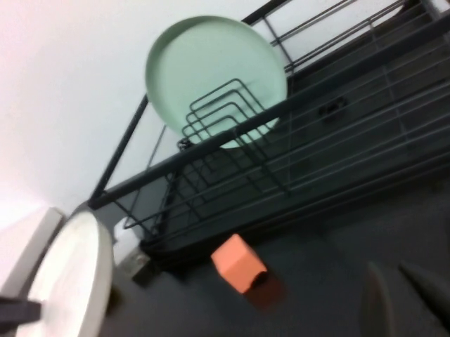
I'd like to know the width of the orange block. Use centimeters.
about 5.1 cm
